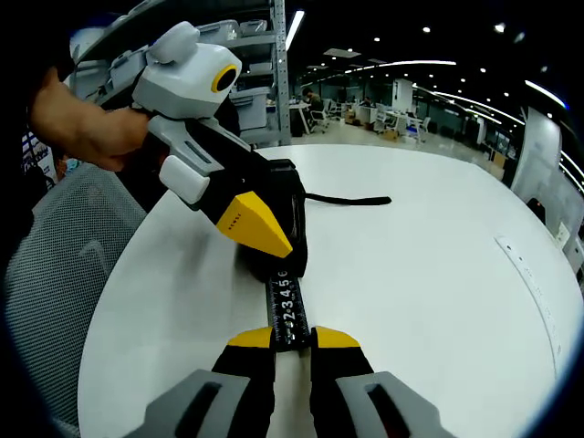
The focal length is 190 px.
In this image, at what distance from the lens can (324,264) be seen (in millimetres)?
176

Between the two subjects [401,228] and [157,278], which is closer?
[157,278]

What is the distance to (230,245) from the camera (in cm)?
19.8

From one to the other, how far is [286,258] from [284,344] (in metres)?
0.066

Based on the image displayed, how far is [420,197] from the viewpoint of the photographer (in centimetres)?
27.8

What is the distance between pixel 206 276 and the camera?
16.6 cm

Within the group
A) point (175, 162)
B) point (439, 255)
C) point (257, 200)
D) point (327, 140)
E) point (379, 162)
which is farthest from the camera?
point (327, 140)

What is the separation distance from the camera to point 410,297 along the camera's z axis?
5.58 inches

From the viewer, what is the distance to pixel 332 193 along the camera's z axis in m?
0.279

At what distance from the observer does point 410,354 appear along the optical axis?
0.103m

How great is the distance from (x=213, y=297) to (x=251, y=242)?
0.067 m

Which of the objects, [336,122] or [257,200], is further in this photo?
[336,122]

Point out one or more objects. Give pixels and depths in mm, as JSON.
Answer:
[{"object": "dark numbered steel blade", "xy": [287, 306], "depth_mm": 124}]

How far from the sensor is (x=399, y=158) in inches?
17.58

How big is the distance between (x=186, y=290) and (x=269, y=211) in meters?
0.108

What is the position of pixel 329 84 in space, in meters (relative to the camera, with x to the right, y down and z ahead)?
(1.054, -4.488, 4.476)

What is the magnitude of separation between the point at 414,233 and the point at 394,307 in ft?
0.376

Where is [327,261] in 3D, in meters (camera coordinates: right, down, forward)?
(0.030, 0.026, 0.179)
